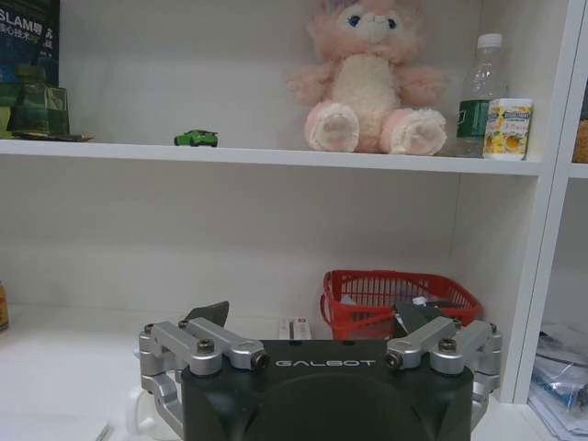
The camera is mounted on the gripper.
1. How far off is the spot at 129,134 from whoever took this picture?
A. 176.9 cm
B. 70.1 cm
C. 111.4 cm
B
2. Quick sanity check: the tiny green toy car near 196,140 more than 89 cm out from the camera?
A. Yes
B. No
B
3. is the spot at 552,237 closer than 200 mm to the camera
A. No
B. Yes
A
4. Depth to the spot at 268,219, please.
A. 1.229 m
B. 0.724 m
B
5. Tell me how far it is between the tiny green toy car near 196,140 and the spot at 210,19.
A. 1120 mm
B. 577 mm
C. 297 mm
C
